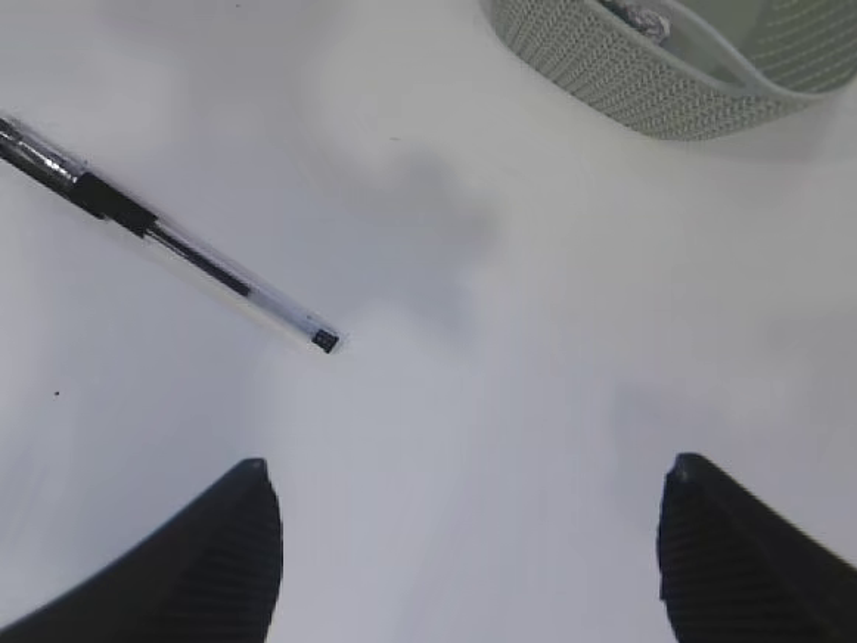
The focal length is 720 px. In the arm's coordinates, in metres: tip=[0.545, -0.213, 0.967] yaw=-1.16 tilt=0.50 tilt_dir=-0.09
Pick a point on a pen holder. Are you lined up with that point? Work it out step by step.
Pen holder: at (739, 65)
Where the gripper would land: (347, 390)
Gap right in the image ≈ 0.123 m
Gap up in the image ≈ 0.114 m
Image right, in the arm's axes = (cos(yaw), sin(yaw)) = (cos(-1.16), sin(-1.16)) = (0.399, -0.917)
Image up, in the arm's axes = (-sin(yaw), cos(yaw)) = (0.917, 0.399)
Move = gap right × image right + gap up × image up = 0.123 × (0.399, -0.917) + 0.114 × (0.917, 0.399) = (0.154, -0.067) m
Target = tip + move = (0.545, -0.213) + (0.154, -0.067) = (0.699, -0.280) m
Distance to move = √(0.154² + (-0.067)²) = 0.168 m
Lined up (within 0.02 m)? 0.168 ≥ 0.02, so no
